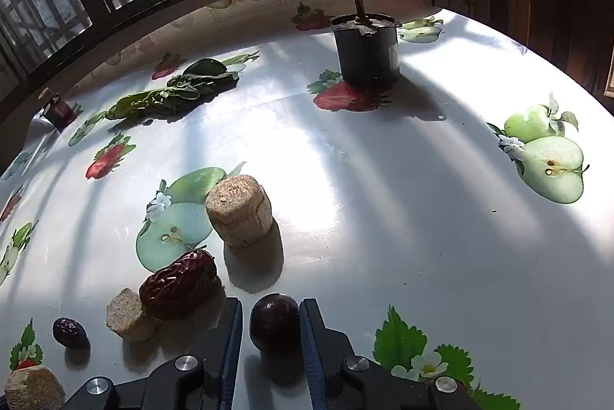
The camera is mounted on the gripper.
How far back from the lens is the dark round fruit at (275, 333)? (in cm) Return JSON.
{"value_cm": 11.6}
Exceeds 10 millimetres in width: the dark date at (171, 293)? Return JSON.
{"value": true}
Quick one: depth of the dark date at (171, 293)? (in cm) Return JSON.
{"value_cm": 13.6}
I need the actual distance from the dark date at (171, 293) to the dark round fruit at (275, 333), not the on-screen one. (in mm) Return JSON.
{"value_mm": 55}
